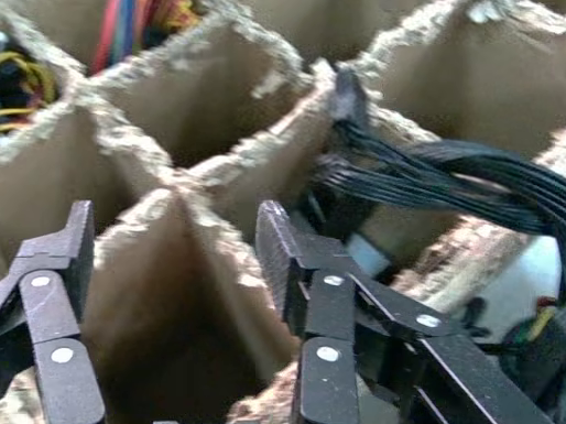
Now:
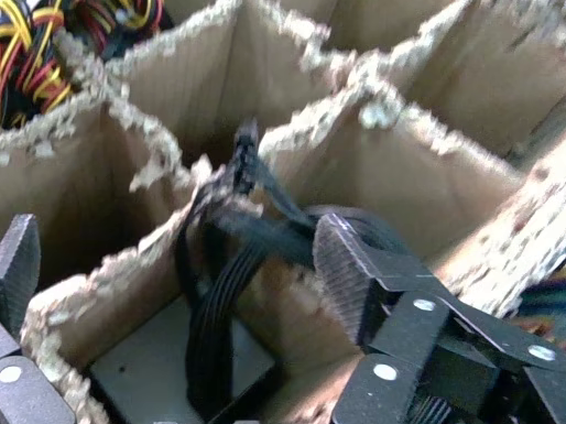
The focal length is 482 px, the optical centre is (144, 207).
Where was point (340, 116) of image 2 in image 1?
[451, 13]
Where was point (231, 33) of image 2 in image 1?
out of view
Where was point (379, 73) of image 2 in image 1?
out of view
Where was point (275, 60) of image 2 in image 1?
out of view
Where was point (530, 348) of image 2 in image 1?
on the gripper
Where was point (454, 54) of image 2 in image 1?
out of view
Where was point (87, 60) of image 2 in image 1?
out of view
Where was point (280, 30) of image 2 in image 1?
out of view
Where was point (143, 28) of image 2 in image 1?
out of view
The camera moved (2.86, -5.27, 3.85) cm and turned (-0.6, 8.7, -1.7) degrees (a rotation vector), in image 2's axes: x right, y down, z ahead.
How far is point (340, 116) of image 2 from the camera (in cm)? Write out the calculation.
Same point in image 1: (451, 13)
Lens distortion: small
With the camera's turn undone = (451, 13) rotated by (0.6, -8.7, 1.7) degrees = (363, 30)
Disparity in y = 30 − 116 = -86 px
Pixels from centre = 30 − 207 = -177 px
Depth = (focal length × move down − pixels from centre × move ahead) / disparity = (482 × (-5.27) − (-177) × 3.85) / (-86) = (-2540.14 − (-681.45)) / (-86) = -1858.69 / (-86) = 21.6 cm
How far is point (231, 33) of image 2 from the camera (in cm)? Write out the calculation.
Same point in image 1: out of view, so can't triangulate
Depth ≈ 25.9 cm
